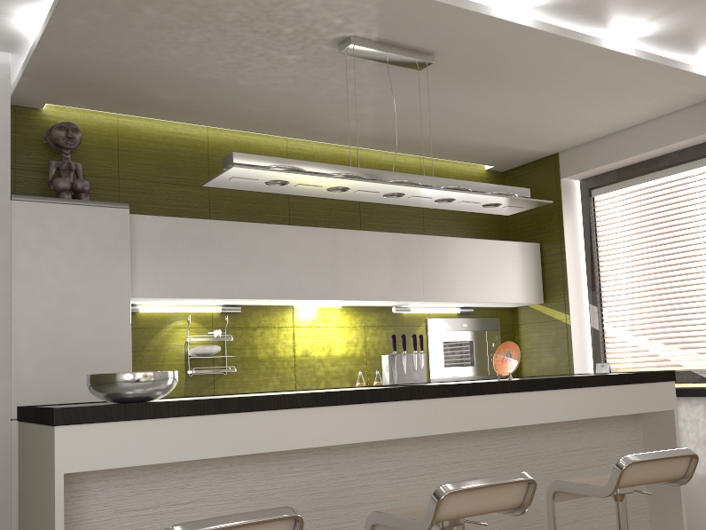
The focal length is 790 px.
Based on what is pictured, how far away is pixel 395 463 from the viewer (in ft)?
10.5

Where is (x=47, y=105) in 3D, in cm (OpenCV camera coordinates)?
(-162, -85, 429)

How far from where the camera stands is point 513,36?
3.55 meters

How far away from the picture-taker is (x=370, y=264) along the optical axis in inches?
189

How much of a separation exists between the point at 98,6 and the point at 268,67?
89cm

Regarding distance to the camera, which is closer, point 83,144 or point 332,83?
point 332,83

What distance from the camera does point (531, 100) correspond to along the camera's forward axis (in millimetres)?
4400

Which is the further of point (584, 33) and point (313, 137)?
point (313, 137)

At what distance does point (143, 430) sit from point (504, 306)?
365 centimetres

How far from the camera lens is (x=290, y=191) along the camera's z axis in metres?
3.41

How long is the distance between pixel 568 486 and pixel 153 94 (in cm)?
278

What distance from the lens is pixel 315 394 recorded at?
2824 millimetres

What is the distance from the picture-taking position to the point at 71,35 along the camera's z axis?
341 centimetres

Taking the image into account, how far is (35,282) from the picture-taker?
145 inches

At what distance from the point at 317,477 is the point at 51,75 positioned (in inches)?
90.1

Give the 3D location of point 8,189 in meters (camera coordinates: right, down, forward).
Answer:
(-1.57, -0.34, 3.68)

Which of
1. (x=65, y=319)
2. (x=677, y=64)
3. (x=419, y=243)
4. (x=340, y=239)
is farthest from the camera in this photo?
(x=419, y=243)

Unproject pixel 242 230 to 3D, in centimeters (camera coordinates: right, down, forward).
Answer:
(-61, -19, 440)

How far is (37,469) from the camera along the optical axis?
258cm

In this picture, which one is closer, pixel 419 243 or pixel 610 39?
pixel 610 39

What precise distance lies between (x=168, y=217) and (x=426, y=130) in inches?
66.2

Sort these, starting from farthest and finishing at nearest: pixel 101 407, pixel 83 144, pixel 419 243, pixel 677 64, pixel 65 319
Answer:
pixel 419 243, pixel 83 144, pixel 677 64, pixel 65 319, pixel 101 407

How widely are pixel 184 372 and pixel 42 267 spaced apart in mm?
1071
